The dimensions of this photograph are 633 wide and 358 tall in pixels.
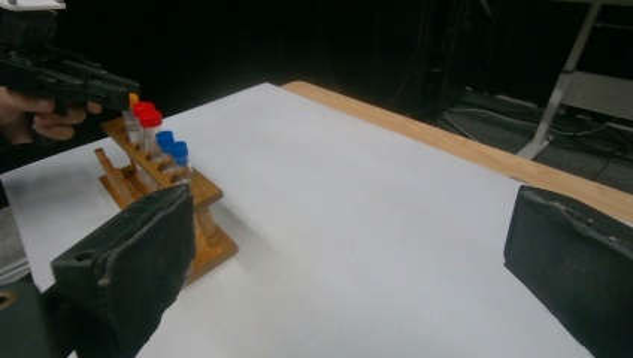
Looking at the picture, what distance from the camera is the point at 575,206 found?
70 mm

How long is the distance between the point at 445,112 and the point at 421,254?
1826 mm

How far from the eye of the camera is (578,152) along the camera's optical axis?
157.8 centimetres

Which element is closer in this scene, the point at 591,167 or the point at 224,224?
the point at 224,224

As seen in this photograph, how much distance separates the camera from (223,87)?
146.9 cm

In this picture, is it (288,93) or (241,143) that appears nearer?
(241,143)

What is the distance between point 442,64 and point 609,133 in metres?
0.947

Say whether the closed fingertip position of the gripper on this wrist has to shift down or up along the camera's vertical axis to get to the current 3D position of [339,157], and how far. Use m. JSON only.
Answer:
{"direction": "up", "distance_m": 0.039}

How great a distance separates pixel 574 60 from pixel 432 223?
4.760ft

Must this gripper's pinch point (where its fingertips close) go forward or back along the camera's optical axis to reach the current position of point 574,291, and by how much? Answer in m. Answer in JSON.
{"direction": "back", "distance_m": 0.045}

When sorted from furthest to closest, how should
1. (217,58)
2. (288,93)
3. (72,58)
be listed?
(217,58), (288,93), (72,58)

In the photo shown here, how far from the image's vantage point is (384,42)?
1.544m

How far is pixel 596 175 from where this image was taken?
56.54 inches

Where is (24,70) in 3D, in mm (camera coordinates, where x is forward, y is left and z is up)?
(316, 286, 106)

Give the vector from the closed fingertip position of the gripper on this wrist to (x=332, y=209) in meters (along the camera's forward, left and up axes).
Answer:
(0.287, -0.011, -0.032)

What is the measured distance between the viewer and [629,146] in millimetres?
1594

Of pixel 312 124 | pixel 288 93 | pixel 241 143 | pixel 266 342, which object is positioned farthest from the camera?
pixel 288 93

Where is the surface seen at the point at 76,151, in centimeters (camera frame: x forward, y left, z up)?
(53.6, 39.8, 4.5)

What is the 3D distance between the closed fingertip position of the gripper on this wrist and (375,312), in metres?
0.214

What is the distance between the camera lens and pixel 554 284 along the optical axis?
0.072 metres

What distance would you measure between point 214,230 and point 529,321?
0.982 feet

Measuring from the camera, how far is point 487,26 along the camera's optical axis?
1.901m

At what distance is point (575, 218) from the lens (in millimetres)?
68

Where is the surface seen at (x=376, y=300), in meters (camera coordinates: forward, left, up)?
(0.299, -0.056, -0.113)

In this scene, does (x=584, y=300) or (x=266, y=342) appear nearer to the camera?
(x=584, y=300)

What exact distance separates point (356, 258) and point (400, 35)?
1.402 metres

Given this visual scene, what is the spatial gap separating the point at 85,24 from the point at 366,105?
952mm
